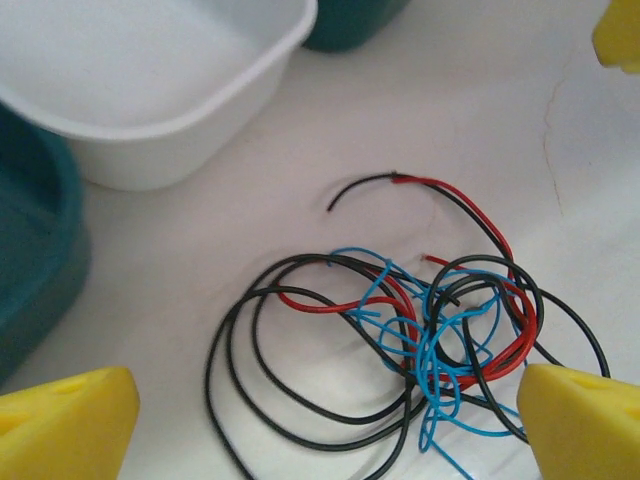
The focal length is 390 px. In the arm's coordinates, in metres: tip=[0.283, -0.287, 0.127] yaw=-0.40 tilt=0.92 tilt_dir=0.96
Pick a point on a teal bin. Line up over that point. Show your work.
Teal bin: at (347, 22)
Going straight down, the gripper lands at: (267, 404)
Gap right in the image ≈ 0.033 m
Gap up in the image ≈ 0.222 m
Image right, in the arm's axes = (cos(yaw), sin(yaw)) = (cos(-0.40), sin(-0.40)) = (0.921, -0.389)
Image up, in the arm's axes = (-sin(yaw), cos(yaw)) = (0.389, 0.921)
Move = gap right · image right + gap up · image up = 0.033 · (0.921, -0.389) + 0.222 · (0.389, 0.921) = (0.117, 0.192) m
New position = tip + move = (0.283, -0.287) + (0.117, 0.192) = (0.400, -0.095) m
Distance to move = √(0.117² + 0.192²) = 0.225 m
Lined up to begin with (within 0.02 m)? 0.225 ≥ 0.02, so no
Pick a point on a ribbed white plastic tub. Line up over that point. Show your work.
Ribbed white plastic tub: at (147, 84)
Going straight down, the gripper lands at: (267, 404)
Gap right in the image ≈ -0.083 m
Gap up in the image ≈ 0.173 m
Image right, in the arm's axes = (cos(yaw), sin(yaw)) = (cos(-0.40), sin(-0.40)) = (0.921, -0.389)
Image up, in the arm's axes = (-sin(yaw), cos(yaw)) = (0.389, 0.921)
Move = gap right · image right + gap up · image up = -0.083 · (0.921, -0.389) + 0.173 · (0.389, 0.921) = (-0.009, 0.192) m
New position = tip + move = (0.283, -0.287) + (-0.009, 0.192) = (0.274, -0.095) m
Distance to move = √((-0.009)² + 0.192²) = 0.192 m
Lined up to begin with (within 0.02 m)? 0.192 ≥ 0.02, so no
